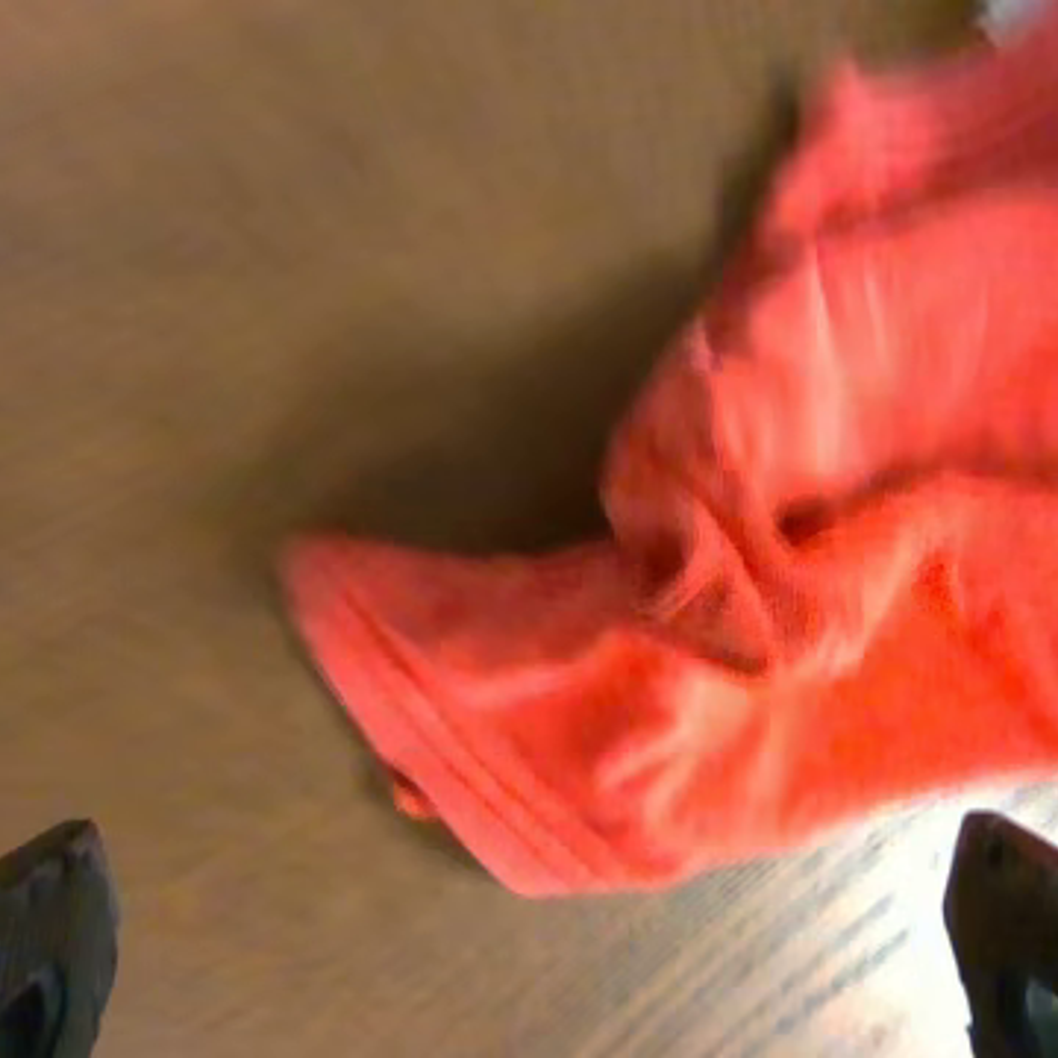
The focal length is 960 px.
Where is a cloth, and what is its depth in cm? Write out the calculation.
Position in the image: (1041, 480)
Opposite edges: (874, 77), (894, 797)
Apparent size = sqrt((894 - 874)**2 + (797 - 77)**2) = 720 px
Actual size ~ 19.3 cm
Distance = focal length * actual size / apparent size = 960 * 19.3 / 720 = 25.7 cm
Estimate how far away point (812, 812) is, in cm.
22.1
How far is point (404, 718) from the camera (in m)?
0.200
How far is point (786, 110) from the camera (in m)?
0.259
